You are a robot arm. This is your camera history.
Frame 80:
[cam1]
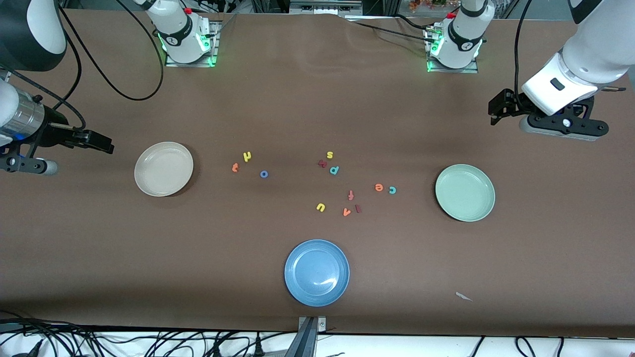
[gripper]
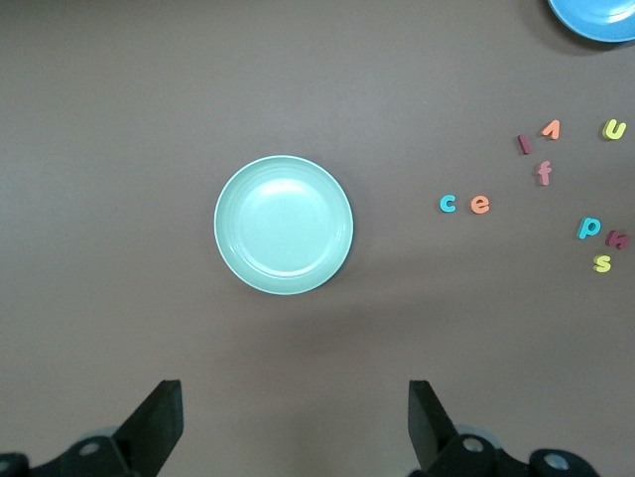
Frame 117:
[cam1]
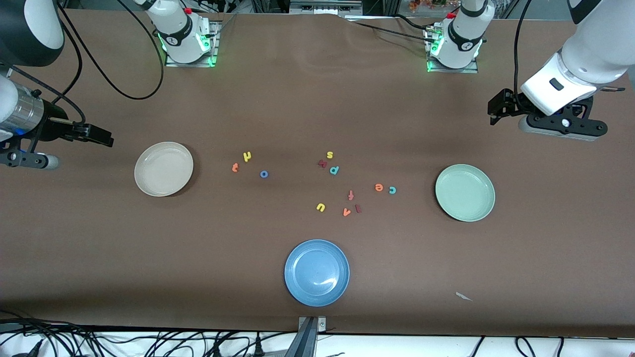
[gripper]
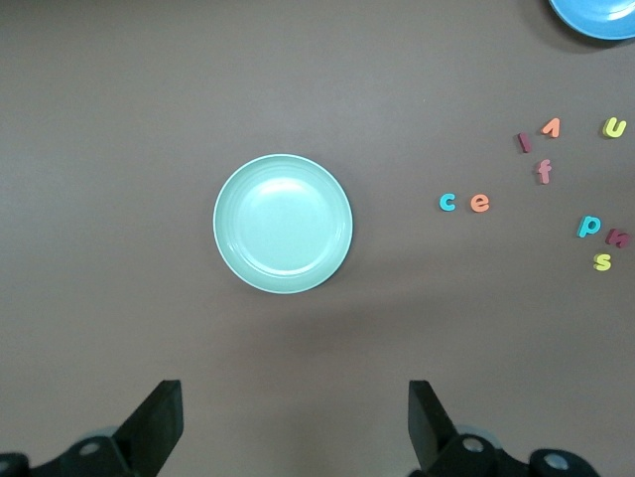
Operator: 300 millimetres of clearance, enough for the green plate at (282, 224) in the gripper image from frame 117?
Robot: yes
